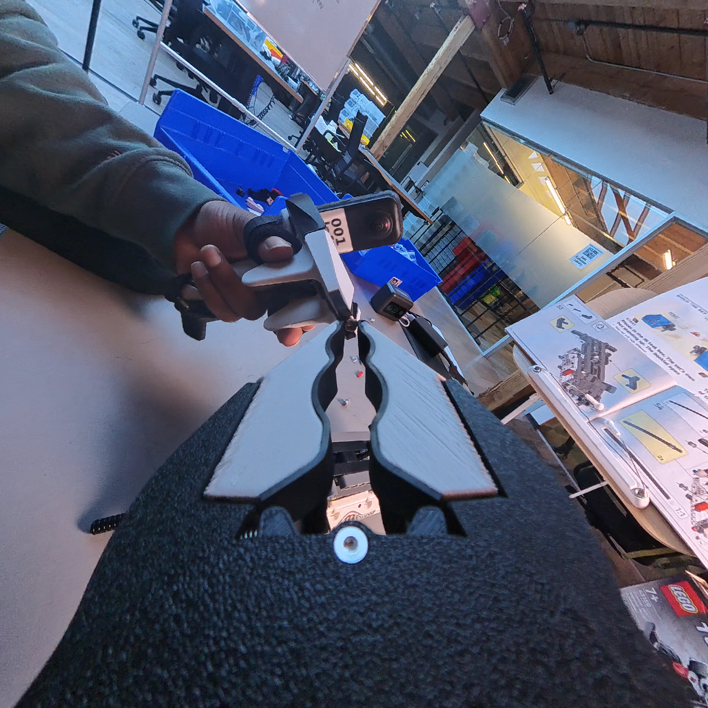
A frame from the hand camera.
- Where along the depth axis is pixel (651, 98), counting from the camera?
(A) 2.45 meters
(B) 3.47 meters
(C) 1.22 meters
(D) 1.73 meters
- B
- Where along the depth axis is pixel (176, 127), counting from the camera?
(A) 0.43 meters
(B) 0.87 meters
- A
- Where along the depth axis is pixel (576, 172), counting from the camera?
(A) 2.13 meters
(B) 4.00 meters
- B
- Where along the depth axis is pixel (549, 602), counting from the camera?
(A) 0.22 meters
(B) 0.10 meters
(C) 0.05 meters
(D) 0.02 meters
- C
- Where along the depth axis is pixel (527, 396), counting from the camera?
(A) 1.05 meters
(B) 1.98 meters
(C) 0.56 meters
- B
